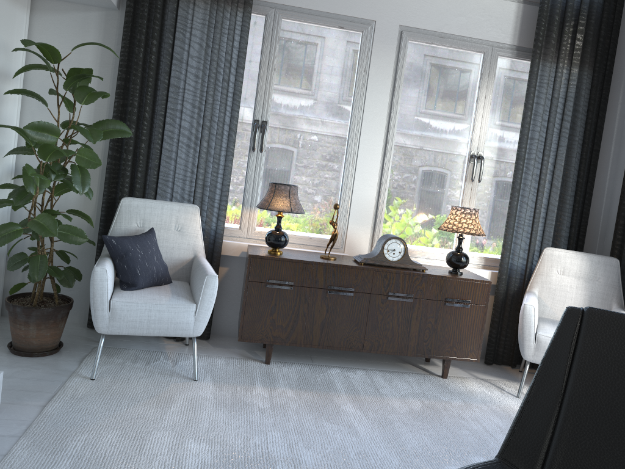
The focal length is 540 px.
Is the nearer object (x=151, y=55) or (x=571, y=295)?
(x=151, y=55)

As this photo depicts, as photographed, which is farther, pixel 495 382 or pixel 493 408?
pixel 495 382

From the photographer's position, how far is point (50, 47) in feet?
8.13

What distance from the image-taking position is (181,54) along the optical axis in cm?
314

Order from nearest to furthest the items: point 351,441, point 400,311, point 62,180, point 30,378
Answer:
point 351,441 → point 30,378 → point 62,180 → point 400,311

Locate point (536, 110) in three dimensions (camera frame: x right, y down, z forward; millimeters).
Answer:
(1423, -648, 3440)

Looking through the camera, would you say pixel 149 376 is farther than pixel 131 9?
No

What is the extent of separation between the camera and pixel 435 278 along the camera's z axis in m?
3.06

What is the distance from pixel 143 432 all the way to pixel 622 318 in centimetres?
171

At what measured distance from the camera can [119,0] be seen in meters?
3.18

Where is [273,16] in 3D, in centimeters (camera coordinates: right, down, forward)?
(-24, -120, 330)

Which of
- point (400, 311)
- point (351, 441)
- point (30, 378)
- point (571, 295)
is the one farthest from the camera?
point (571, 295)

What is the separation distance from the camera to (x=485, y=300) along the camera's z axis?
3.11m

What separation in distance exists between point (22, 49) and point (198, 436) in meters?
1.90

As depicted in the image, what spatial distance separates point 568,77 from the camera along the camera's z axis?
3.47m

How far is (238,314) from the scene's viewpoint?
11.2ft

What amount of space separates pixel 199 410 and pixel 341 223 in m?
1.53

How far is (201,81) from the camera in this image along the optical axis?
3.13 meters

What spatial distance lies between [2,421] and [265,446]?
1.00 meters

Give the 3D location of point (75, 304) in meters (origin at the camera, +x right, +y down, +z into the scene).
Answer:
(-1.44, 0.56, 3.29)

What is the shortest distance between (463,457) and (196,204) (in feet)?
6.29

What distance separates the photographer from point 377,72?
11.2 ft

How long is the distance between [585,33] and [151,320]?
3140 mm
